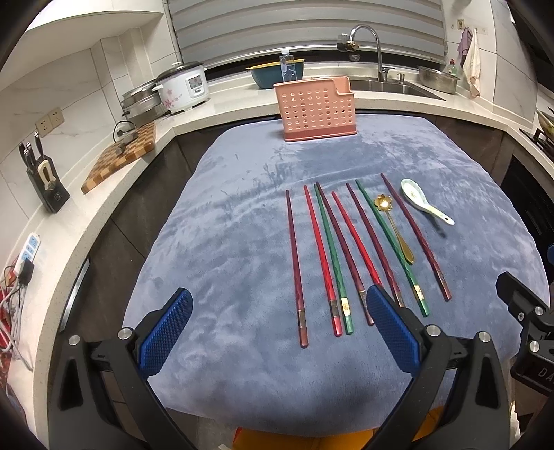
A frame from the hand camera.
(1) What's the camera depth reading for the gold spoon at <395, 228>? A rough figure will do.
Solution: around 258 millimeters
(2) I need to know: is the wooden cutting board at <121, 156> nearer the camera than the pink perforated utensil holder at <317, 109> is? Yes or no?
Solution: no
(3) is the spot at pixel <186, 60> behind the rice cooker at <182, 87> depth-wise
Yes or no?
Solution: yes
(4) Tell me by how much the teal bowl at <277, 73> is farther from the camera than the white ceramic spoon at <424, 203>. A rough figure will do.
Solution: around 470 millimeters
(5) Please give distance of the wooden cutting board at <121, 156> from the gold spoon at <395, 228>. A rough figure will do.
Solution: around 718 millimeters
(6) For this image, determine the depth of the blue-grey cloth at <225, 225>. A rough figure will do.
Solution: around 315 millimeters
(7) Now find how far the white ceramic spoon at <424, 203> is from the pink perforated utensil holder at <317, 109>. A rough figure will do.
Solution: around 316 millimeters
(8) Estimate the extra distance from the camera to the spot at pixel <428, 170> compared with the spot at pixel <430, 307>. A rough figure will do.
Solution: around 149 millimeters
